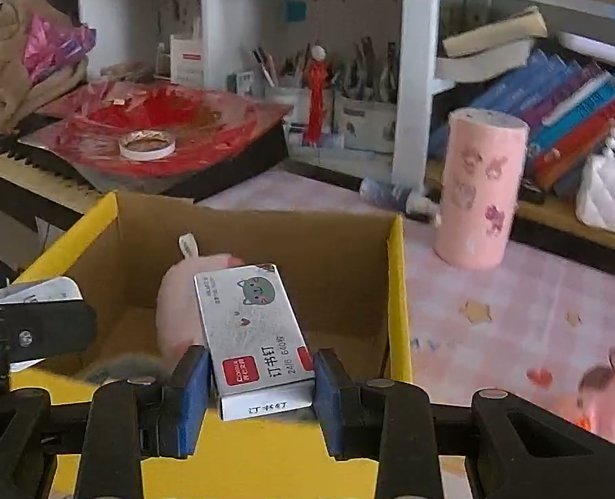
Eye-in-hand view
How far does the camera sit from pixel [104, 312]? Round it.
Looks like 0.41 metres.
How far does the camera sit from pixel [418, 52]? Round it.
Looks like 0.60 metres.
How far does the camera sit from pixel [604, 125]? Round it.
Looks like 0.57 metres.
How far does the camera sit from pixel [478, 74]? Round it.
Looks like 0.61 metres.
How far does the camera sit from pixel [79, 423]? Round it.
Looks like 0.08 metres.
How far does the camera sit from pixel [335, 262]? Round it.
Looks like 0.41 metres.
